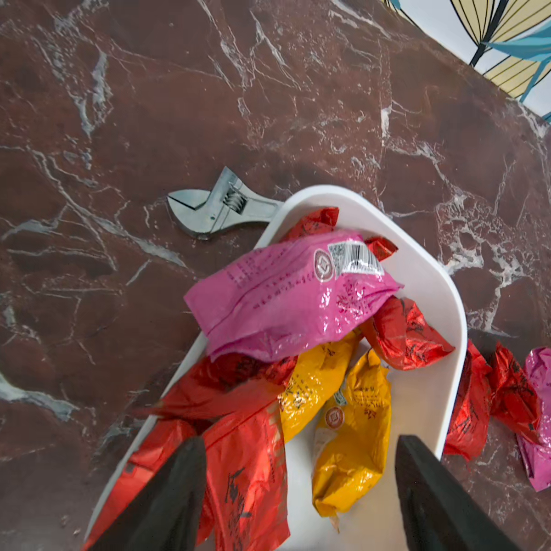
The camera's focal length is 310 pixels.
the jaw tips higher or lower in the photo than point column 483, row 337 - lower
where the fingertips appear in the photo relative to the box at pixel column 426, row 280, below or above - below
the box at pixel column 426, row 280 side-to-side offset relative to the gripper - right by 4 inches
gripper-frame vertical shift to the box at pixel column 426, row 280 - down by 1 inch
